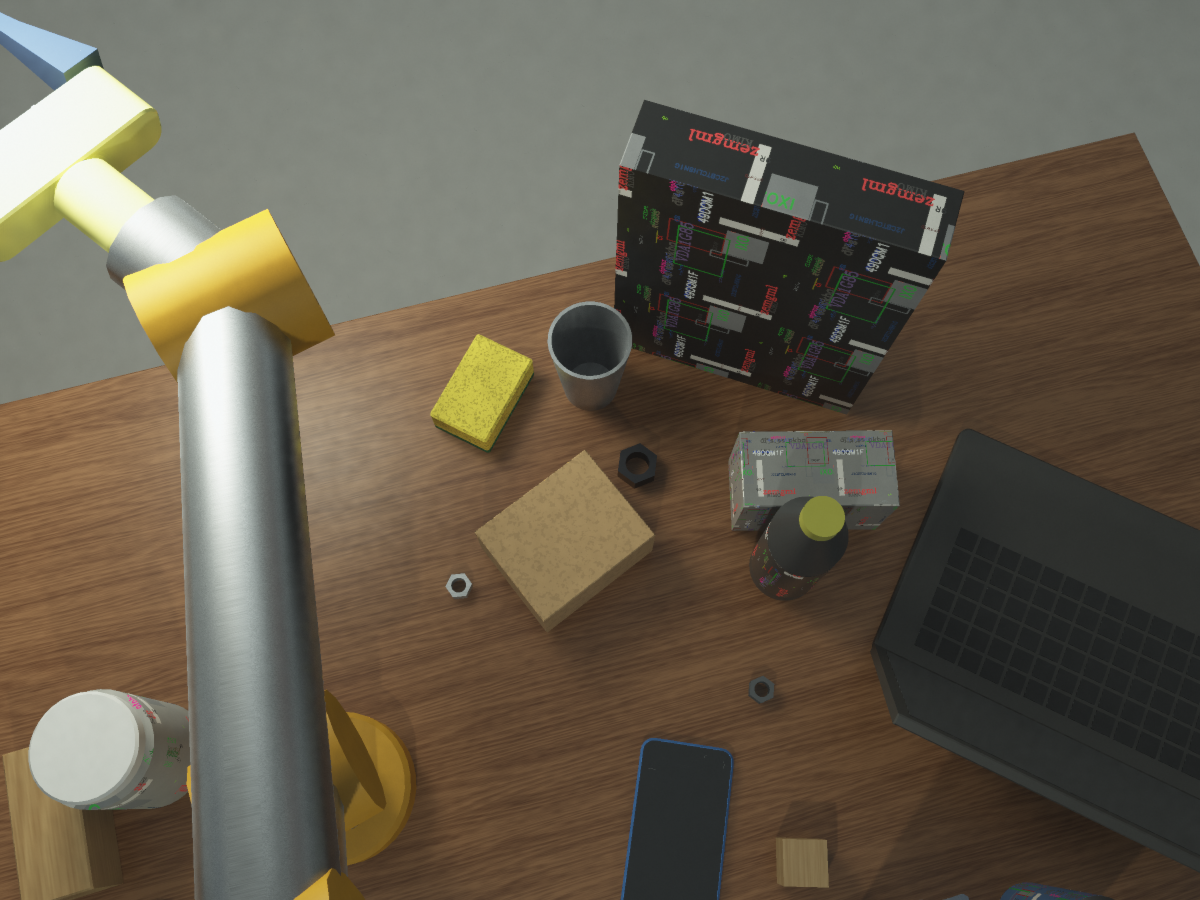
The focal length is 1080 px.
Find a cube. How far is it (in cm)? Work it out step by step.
Position in the image: (802, 862)
Edges: (776, 863), (827, 863)
Apparent size = 827 − 776 = 51 px
Actual size ≈ 3.9 cm
Depth = focal length × actual size ÷ apparent size = 1080 × 3.9 ÷ 51 = 82.6 cm
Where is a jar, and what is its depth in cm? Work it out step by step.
Position in the image: (111, 751)
Edges: (109, 689), (109, 809)
Apparent size = 809 − 689 = 120 px
Actual size ≈ 8.3 cm
Depth = focal length × actual size ÷ apparent size = 1080 × 8.3 ÷ 120 = 74.7 cm
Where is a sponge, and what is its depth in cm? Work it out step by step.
Position in the image: (483, 393)
Edges: (457, 437), (508, 348)
Apparent size = √((508 − 457)² + (437 − 348)²) = 103 px
Actual size ≈ 9.1 cm
Depth = focal length × actual size ÷ apparent size = 1080 × 9.1 ÷ 103 = 95.4 cm
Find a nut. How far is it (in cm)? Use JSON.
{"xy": [755, 695], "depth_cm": 88.4}
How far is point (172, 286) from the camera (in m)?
0.64
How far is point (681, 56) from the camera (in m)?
2.05
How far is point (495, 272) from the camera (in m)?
1.91
